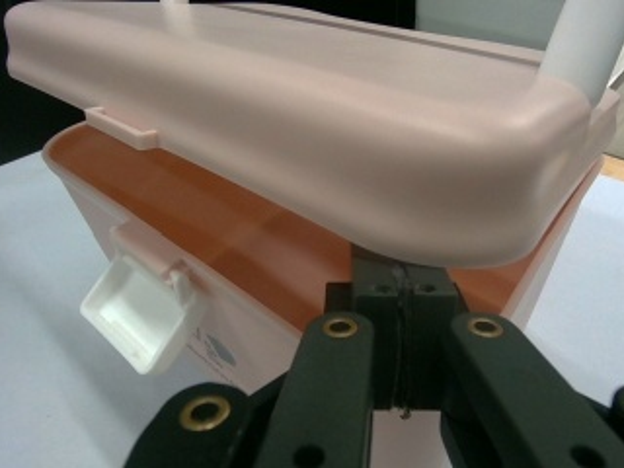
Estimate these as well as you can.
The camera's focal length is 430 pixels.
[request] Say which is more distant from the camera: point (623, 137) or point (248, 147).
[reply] Point (623, 137) is deeper.
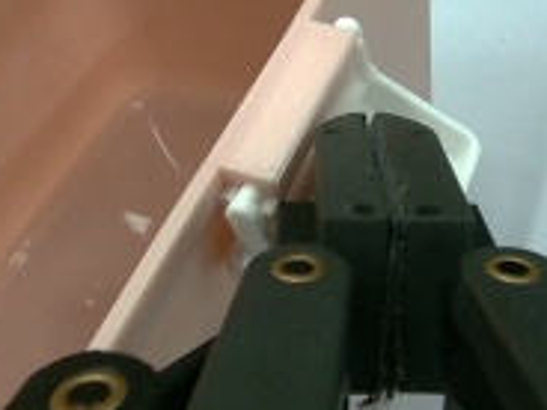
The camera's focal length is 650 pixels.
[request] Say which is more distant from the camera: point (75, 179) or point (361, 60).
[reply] Point (75, 179) is deeper.
